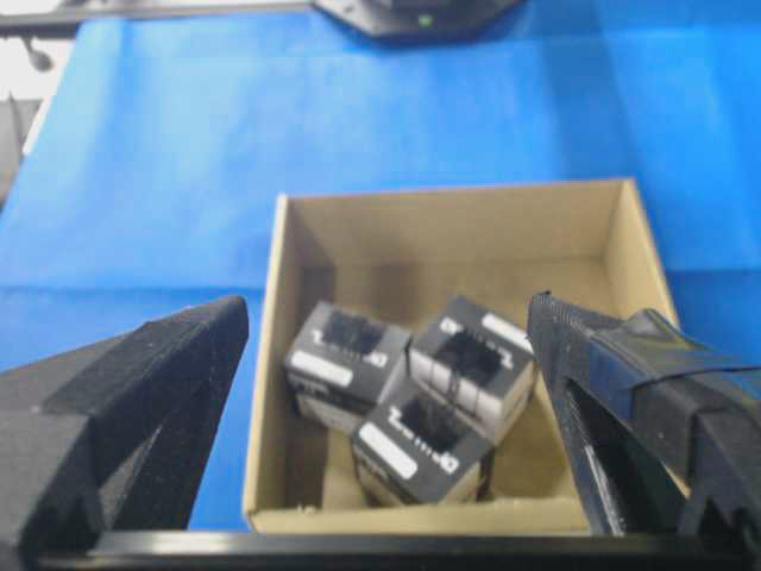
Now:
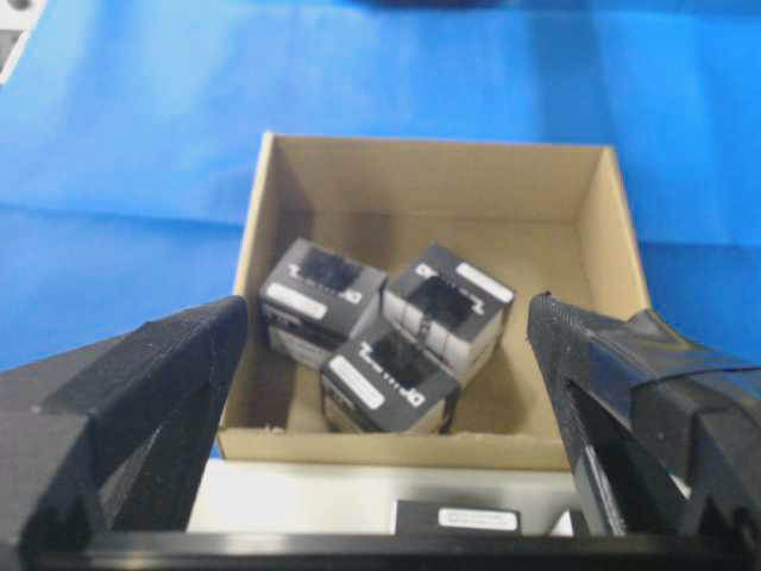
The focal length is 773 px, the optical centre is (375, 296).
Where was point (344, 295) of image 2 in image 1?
[369, 358]
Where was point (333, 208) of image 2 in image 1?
[354, 263]
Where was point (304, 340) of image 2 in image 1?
[333, 407]
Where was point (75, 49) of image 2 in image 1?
[90, 120]
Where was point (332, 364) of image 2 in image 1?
[362, 433]
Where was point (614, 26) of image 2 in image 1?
[626, 48]
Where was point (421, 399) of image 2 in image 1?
[455, 463]
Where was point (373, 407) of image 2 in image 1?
[407, 476]
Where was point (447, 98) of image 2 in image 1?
[462, 137]
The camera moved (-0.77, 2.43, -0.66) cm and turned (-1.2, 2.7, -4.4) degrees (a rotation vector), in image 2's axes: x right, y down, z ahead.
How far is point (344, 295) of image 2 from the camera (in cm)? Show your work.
In image 1: (369, 358)
Lens distortion: small
Corrected for the turn = (369, 358) rotated by (1.2, -2.7, 4.4) degrees = (328, 340)
Disparity in y = 340 − 295 = 45 px
Pixels from centre = 340 − 296 = 44 px
Depth = (focal length × move down − pixels from centre × move ahead) ÷ disparity = (773 × 2.43 − 44 × (-0.66)) ÷ 45 = (1878.39 − (-29.04)) ÷ 45 = 1907.43 ÷ 45 = 42.4 cm
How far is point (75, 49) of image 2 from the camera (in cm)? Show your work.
In image 1: (90, 120)
Lens distortion: small
Corrected for the turn = (90, 120) rotated by (1.2, -2.7, 4.4) degrees = (62, 76)
Disparity in y = 76 − 49 = 27 px
Pixels from centre = 76 − 296 = -220 px
Depth = (focal length × move down − pixels from centre × move ahead) ÷ disparity = (773 × 2.43 − (-220) × (-0.66)) ÷ 27 = (1878.39 − 145.2) ÷ 27 = 1733.19 ÷ 27 = 64.2 cm
